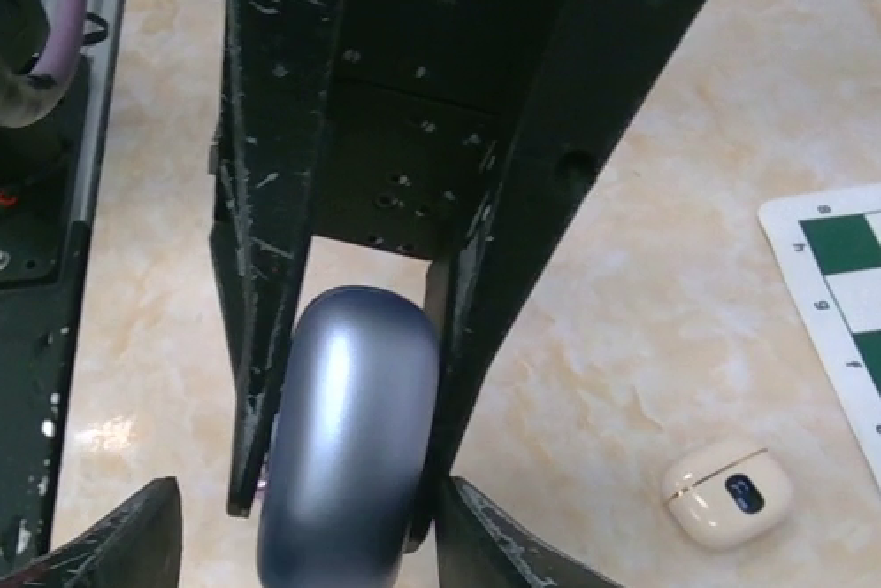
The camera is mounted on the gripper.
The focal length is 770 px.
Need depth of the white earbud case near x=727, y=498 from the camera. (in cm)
34.1 cm or so.
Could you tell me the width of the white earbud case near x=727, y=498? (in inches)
That'd be about 2.1 in.
